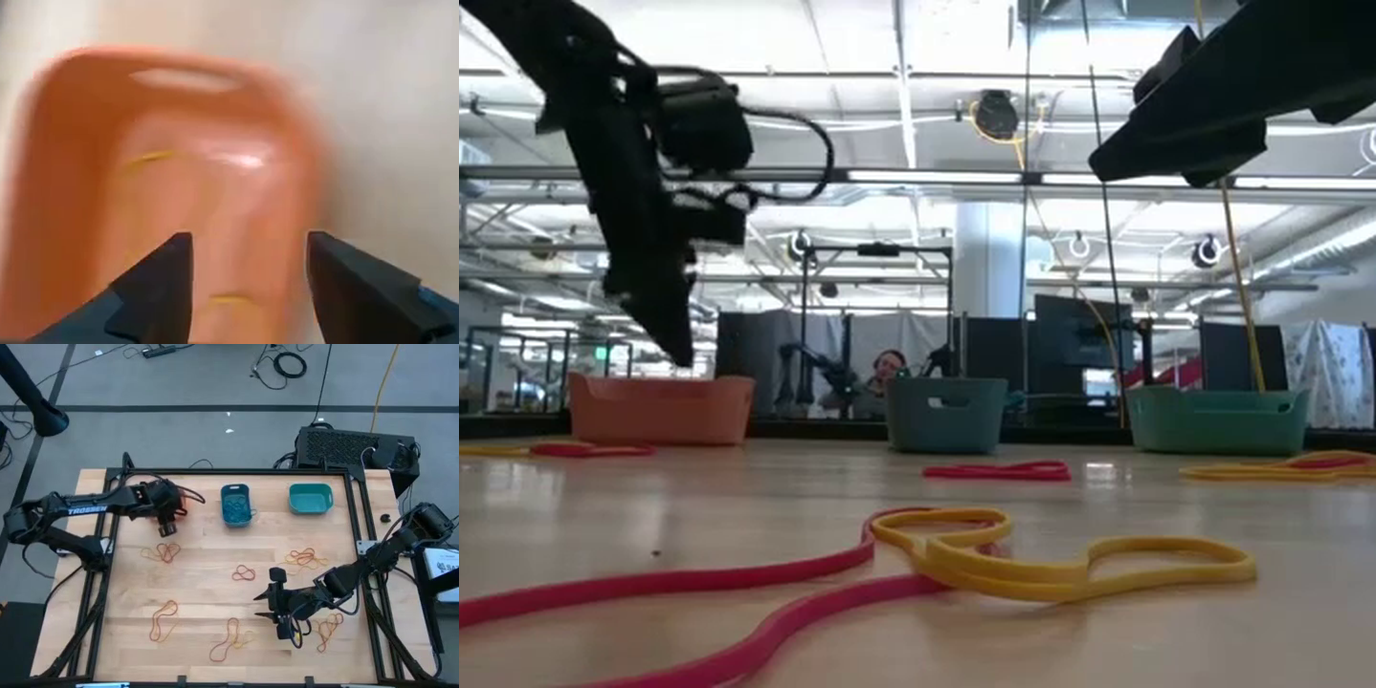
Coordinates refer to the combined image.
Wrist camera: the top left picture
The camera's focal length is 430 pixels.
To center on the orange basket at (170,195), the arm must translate left.
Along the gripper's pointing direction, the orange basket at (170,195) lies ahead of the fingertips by 3.2 inches.
